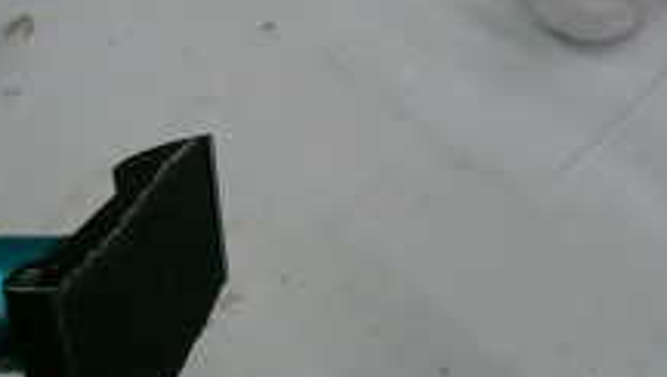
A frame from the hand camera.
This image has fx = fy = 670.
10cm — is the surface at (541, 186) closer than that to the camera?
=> No
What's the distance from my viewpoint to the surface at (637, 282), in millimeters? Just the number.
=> 207
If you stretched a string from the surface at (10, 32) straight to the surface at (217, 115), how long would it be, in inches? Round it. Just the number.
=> 6
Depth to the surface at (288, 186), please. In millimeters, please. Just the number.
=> 271
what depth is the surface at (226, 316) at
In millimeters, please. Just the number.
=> 246
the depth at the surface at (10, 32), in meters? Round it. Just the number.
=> 0.39
